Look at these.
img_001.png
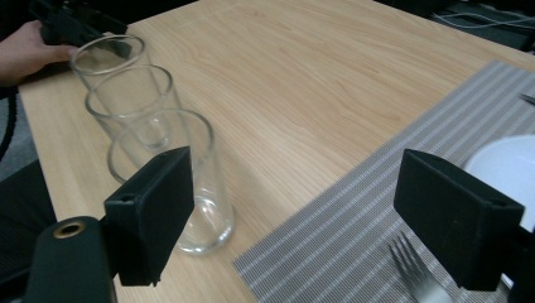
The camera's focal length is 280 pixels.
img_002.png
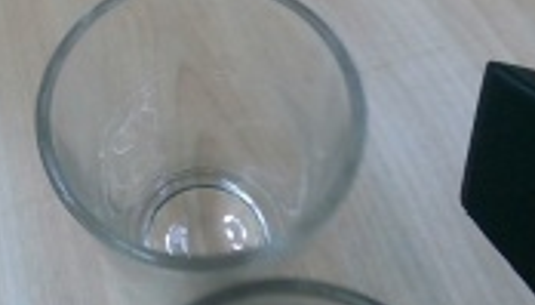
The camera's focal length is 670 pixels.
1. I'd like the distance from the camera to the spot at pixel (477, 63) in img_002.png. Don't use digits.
Twenty-six centimetres.
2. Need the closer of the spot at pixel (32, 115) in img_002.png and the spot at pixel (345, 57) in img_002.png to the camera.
The spot at pixel (345, 57) in img_002.png.
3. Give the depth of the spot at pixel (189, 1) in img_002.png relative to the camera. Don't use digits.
Fourteen centimetres.
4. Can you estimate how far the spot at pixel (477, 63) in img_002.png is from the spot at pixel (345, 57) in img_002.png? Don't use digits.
Fourteen centimetres.
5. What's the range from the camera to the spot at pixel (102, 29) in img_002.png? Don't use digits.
Fourteen centimetres.
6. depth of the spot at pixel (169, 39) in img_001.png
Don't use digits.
Forty-seven centimetres.
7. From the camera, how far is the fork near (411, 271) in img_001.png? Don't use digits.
Twenty-one centimetres.
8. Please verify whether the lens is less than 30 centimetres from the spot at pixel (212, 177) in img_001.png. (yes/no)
Yes.
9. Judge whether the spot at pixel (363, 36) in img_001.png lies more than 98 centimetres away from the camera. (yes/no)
No.
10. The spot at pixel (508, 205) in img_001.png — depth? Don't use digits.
Six centimetres.
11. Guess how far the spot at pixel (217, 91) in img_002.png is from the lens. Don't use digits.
Eighteen centimetres.
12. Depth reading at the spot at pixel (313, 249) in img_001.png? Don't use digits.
Twenty-three centimetres.
